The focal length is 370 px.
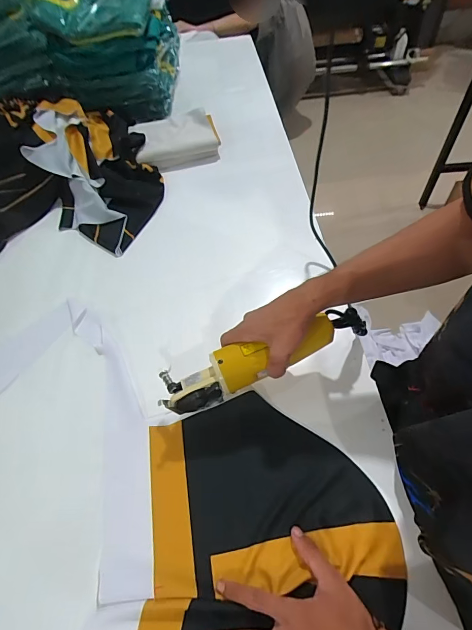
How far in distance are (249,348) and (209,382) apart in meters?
0.07

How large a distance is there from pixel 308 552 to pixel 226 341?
0.876ft

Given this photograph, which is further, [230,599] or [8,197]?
[8,197]

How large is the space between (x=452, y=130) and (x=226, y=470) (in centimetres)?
181.2

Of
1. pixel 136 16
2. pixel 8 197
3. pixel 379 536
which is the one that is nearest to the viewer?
pixel 379 536

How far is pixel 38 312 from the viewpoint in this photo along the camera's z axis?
639 millimetres

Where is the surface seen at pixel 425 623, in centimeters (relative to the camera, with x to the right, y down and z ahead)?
(19.7, 32.1, 38.1)

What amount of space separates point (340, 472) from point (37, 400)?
0.45 m

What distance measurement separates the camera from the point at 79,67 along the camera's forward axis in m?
0.91

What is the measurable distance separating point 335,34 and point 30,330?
267.3 centimetres

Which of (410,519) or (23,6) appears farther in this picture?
(23,6)

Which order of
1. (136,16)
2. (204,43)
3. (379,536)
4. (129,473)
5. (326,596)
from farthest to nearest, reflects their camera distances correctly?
(204,43) > (136,16) > (129,473) > (379,536) > (326,596)

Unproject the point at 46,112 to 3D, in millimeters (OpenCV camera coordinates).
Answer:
(-443, -473, 854)

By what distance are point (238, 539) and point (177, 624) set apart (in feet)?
0.33

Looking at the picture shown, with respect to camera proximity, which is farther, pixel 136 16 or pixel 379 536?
pixel 136 16

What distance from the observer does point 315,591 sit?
39.5cm

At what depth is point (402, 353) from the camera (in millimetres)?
1439

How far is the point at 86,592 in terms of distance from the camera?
16.11 inches

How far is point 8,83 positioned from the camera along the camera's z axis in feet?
3.08

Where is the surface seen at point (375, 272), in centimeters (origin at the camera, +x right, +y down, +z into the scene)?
(16.2, -5.0, 42.4)

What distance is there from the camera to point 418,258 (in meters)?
0.42

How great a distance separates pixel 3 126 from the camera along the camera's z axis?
0.83 meters

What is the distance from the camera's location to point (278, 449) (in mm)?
498
